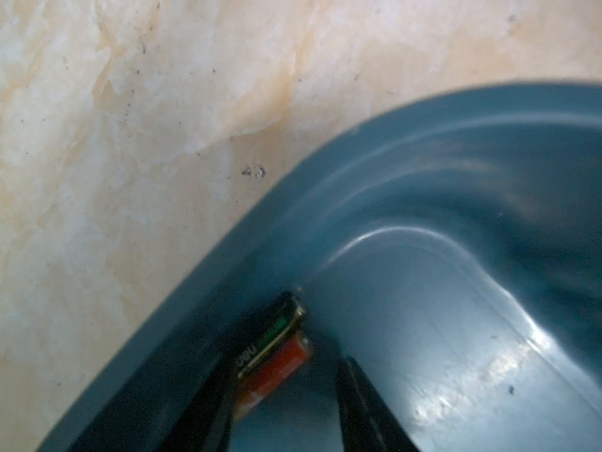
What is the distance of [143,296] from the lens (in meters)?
0.12

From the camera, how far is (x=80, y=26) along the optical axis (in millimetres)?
131

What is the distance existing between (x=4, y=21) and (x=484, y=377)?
295 millimetres

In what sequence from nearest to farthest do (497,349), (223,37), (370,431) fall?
(370,431) → (497,349) → (223,37)

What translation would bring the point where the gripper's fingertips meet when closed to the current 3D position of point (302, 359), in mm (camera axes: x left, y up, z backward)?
(-3, 2, -3)

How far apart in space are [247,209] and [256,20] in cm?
7.9

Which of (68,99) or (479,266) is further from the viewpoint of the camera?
(68,99)

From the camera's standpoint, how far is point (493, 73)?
0.10 meters

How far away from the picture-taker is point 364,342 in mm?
100

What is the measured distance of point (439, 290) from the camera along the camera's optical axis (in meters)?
0.10

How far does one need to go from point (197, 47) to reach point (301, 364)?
141mm

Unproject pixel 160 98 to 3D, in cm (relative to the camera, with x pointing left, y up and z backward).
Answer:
(6.9, 5.8, -12.2)

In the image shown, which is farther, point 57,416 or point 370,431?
point 57,416

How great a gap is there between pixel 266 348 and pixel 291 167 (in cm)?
7.1

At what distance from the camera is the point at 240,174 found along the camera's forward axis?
11.4cm

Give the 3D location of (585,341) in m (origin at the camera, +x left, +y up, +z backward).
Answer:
(-0.094, -0.036, -0.087)

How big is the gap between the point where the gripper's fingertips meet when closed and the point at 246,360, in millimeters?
21

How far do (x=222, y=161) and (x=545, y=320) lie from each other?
138 mm

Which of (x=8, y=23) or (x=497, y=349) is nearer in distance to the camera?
(x=497, y=349)

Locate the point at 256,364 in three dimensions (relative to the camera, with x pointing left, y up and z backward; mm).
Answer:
(18, -52, -101)

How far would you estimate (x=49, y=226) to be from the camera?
0.441ft

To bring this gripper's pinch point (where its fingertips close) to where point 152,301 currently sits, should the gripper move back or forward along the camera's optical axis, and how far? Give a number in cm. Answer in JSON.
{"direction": "forward", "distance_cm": 2.7}

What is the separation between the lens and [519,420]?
0.297 feet

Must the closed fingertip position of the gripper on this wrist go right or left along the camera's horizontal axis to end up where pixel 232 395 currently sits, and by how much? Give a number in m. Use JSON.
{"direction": "left", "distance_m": 0.023}

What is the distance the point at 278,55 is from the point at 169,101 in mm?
56

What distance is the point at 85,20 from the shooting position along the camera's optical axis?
0.13m

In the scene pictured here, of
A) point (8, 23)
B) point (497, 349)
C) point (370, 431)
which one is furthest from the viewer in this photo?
point (8, 23)
